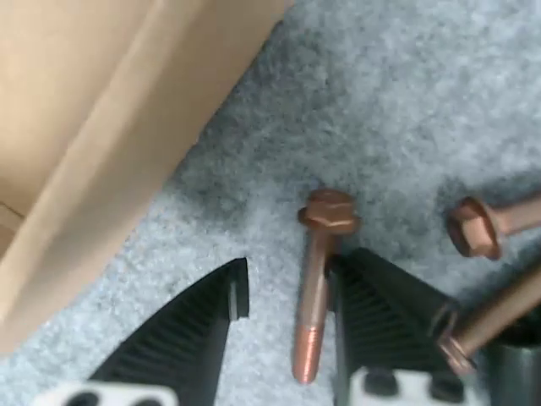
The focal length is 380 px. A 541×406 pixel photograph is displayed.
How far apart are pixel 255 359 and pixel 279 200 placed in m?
0.067

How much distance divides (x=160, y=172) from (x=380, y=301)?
0.073 metres

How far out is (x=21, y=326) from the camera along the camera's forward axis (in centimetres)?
9.4

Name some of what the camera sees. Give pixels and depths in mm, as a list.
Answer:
- cardboard box (93,134): 64 mm

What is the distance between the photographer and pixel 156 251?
144mm

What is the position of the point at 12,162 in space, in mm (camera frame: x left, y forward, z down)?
(92, 137, -15)

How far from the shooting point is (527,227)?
11.8 cm

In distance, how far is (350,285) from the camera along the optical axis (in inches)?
4.31

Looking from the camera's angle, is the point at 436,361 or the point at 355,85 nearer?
the point at 436,361

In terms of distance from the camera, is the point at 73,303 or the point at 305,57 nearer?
the point at 305,57

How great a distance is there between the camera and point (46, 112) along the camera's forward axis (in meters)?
0.131

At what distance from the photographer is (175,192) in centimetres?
13.7

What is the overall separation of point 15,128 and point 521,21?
0.167 m

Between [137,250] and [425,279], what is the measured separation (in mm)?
106

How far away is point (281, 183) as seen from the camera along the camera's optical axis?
0.132 m

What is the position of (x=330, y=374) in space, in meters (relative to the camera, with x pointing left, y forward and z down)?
(-0.024, 0.151, 0.067)

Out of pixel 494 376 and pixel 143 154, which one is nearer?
pixel 143 154

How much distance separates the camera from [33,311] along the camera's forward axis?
3.76 inches
